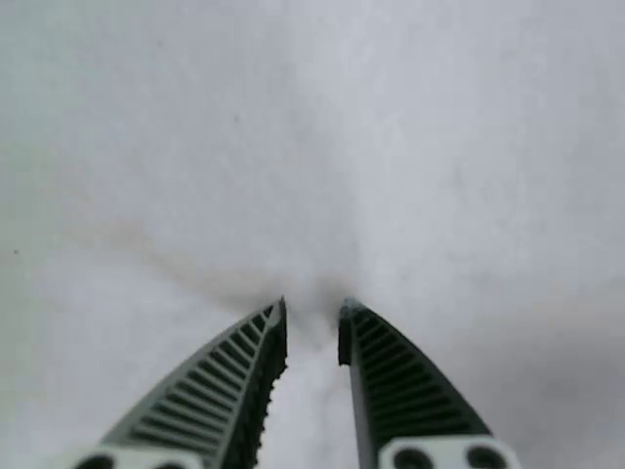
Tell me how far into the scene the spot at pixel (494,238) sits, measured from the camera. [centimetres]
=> Approximately 12.3 centimetres.
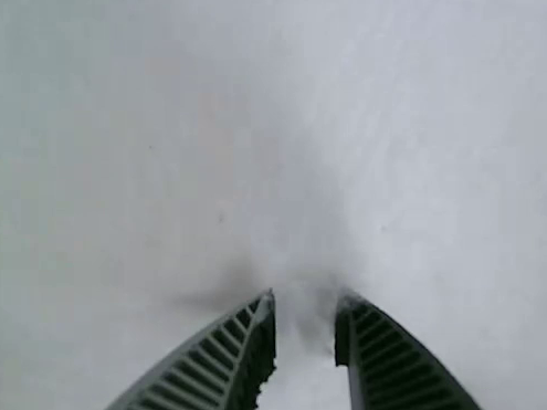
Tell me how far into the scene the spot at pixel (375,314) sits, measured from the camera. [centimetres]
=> Approximately 11.3 centimetres.
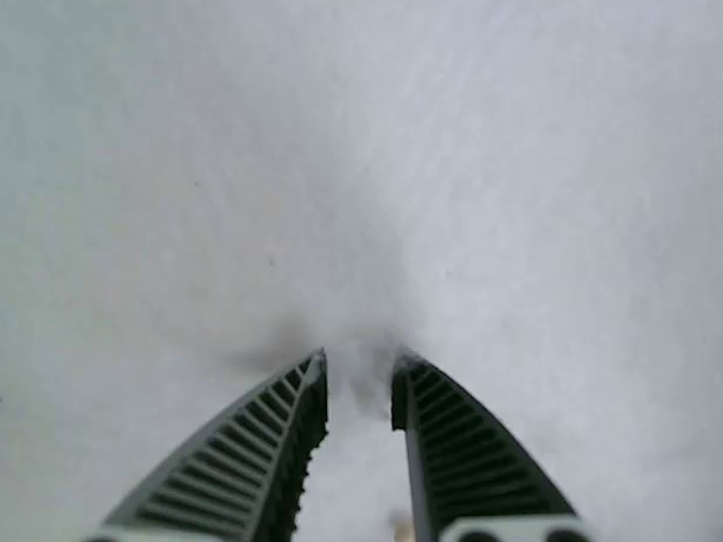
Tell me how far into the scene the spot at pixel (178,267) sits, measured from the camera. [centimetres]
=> Approximately 12.4 centimetres.
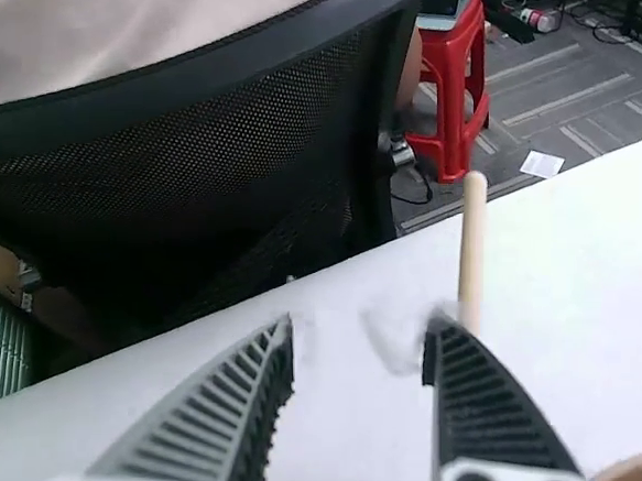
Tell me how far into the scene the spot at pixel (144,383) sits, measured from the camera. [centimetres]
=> Approximately 35.1 centimetres.
